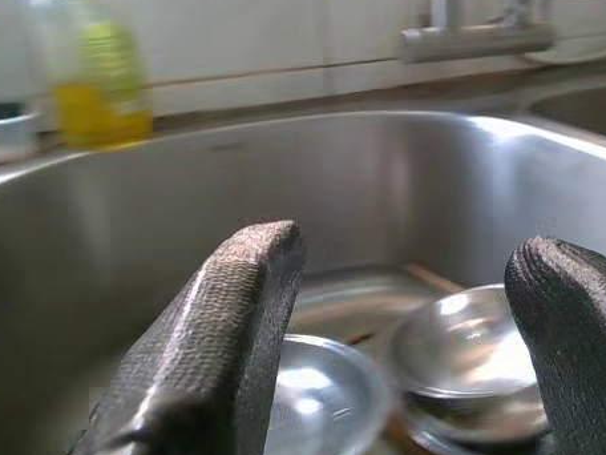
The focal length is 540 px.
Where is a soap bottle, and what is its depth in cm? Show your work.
Position in the image: (87, 49)
Edges: (33, 36), (118, 7)
Size in the image = sqrt((118 - 33)^2 + (36 - 7)^2) = 90 px
Physical size ≈ 6.6 cm
Depth = focal length * physical size / size in the image = 540 * 6.6 / 90 = 39.6 cm
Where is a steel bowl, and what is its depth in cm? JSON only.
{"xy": [455, 355], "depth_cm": 40.6}
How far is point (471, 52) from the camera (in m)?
0.504
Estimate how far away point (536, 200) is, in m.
0.451
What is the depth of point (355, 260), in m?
0.542
